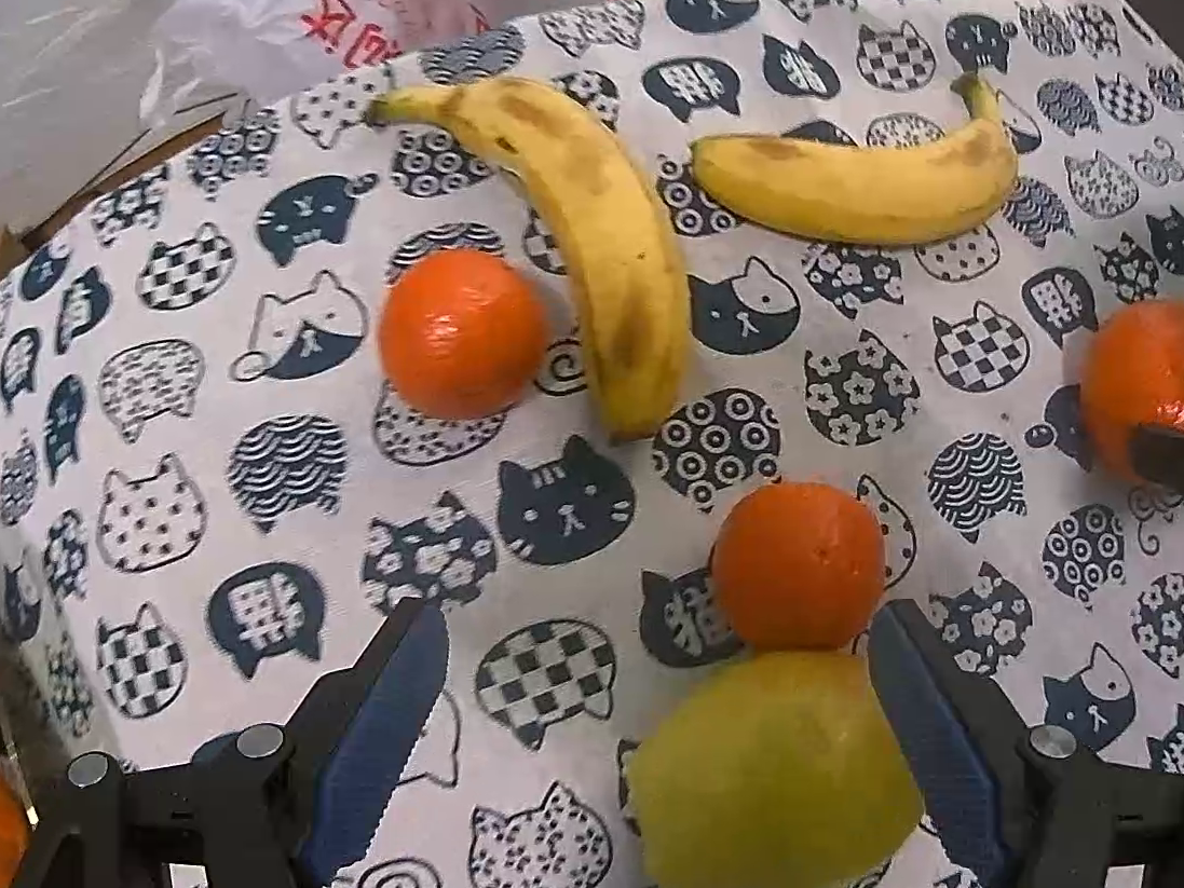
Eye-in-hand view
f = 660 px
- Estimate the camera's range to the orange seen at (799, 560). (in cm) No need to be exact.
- approximately 16 centimetres
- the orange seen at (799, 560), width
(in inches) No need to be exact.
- approximately 2 inches
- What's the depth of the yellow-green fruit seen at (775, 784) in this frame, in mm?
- approximately 125 millimetres
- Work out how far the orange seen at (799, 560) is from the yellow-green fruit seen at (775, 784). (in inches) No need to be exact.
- approximately 2 inches
